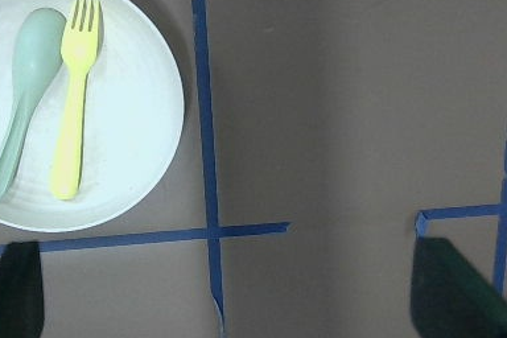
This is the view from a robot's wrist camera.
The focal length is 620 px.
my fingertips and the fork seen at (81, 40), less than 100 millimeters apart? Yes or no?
No
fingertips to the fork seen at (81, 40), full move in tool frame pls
89 millimeters to the left, then 26 millimeters up, then 288 millimeters forward
